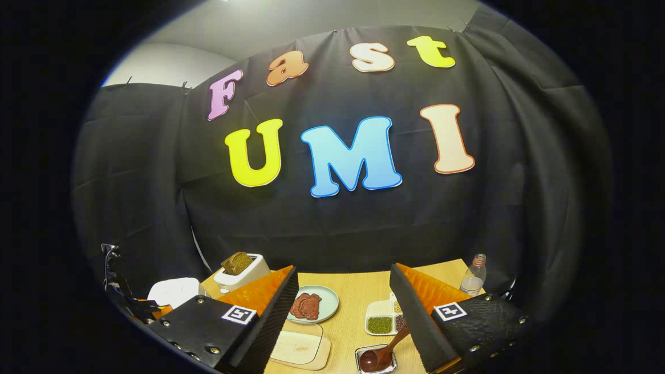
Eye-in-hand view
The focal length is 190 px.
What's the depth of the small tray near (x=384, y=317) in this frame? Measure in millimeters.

365 mm

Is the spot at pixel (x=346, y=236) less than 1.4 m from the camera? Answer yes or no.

yes

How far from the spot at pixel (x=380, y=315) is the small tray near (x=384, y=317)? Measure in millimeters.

15 mm

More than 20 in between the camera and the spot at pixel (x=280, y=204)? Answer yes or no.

yes

